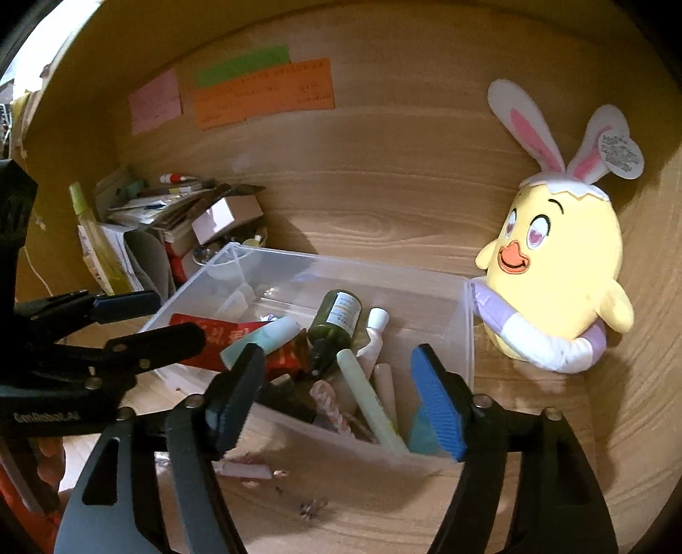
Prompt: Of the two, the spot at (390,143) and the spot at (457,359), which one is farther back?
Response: I'd go with the spot at (390,143).

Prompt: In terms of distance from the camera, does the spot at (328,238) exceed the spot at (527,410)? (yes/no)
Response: Yes

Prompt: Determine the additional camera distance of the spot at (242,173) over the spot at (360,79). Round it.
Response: Just about 11 centimeters.

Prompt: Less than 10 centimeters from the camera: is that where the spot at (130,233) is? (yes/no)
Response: No

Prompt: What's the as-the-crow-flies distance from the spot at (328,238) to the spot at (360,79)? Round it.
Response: Estimated: 21 centimeters.

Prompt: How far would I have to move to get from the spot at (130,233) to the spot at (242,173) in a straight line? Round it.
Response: It comes to 18 centimeters.

